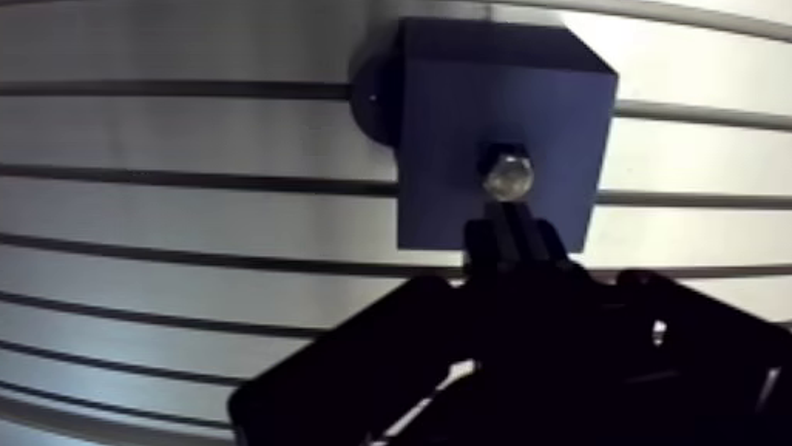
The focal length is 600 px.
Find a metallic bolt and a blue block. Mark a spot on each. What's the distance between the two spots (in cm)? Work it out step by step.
Metallic bolt: pixel (511, 175), depth ≈ 19.9 cm
Blue block: pixel (511, 84), depth ≈ 19.6 cm
Offset in the image plane ≈ 3.1 cm
Depth offset = 19.9 - 19.6 = 0.3 cm
Straight-line distance = sqrt(offset in the image plane^2 + depth offset^2) = sqrt(3.1^2 + 0.3^2) = 3.1 cm
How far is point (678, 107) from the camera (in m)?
0.280
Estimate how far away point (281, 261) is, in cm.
32.1
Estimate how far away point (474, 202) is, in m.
0.215
